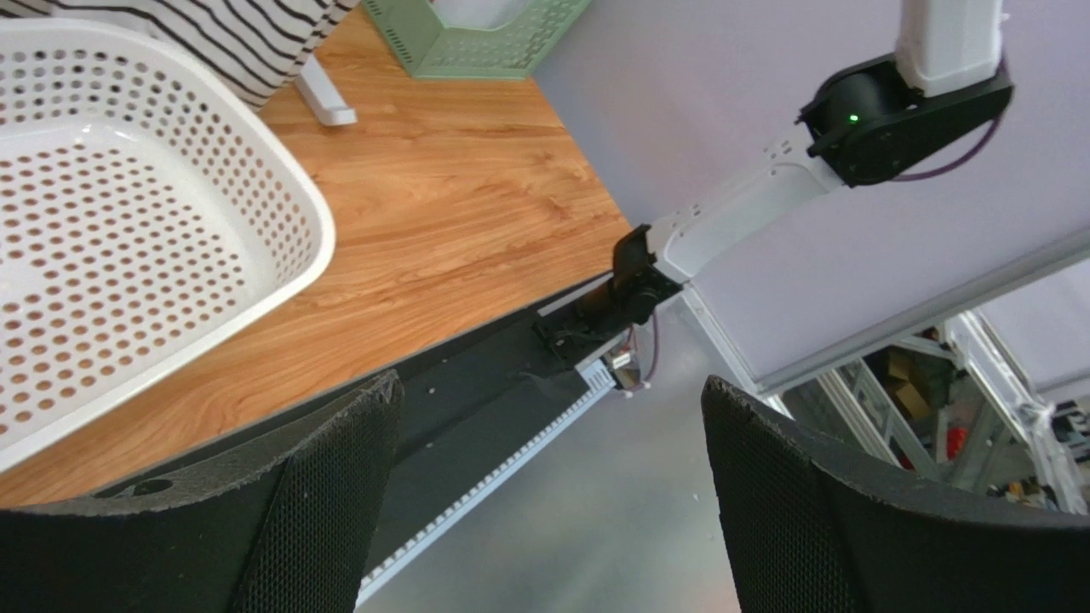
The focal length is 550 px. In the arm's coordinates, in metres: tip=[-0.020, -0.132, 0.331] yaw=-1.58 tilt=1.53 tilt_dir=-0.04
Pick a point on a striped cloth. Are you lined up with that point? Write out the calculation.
Striped cloth: at (251, 37)
Going straight down, the gripper lands at: (238, 577)
Error right in the picture: about -0.136 m, after correcting for the viewing angle (in raw pixels, the point is right of the landing spot)
Error up in the picture: about 0.361 m
Picture right, in the arm's axes = (cos(yaw), sin(yaw)) = (cos(-1.58), sin(-1.58)) = (-0.009, -1.000)
Picture up, in the arm's axes = (-sin(yaw), cos(yaw)) = (1.000, -0.009)
Move = error right * picture right + error up * picture up = -0.136 * (-0.009, -1.000) + 0.361 * (1.000, -0.009) = (0.362, 0.133) m
New position = tip + move = (-0.020, -0.132) + (0.362, 0.133) = (0.342, 0.001) m
Length of the move = sqrt(0.362^2 + 0.133^2) = 0.386 m
Lined up (within 0.02 m)? 0.386 >= 0.02, so no
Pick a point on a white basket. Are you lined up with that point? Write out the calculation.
White basket: at (168, 220)
Going straight down, the gripper lands at: (238, 577)
Error right in the picture: about -0.133 m
Error up in the picture: about 0.244 m
Picture right, in the arm's axes = (cos(yaw), sin(yaw)) = (cos(-1.58), sin(-1.58)) = (-0.009, -1.000)
Picture up, in the arm's axes = (-sin(yaw), cos(yaw)) = (1.000, -0.009)
Move = error right * picture right + error up * picture up = -0.133 * (-0.009, -1.000) + 0.244 * (1.000, -0.009) = (0.245, 0.131) m
New position = tip + move = (-0.020, -0.132) + (0.245, 0.131) = (0.225, -0.001) m
Length of the move = sqrt(0.245^2 + 0.131^2) = 0.278 m
Lined up (within 0.02 m)? 0.278 >= 0.02, so no
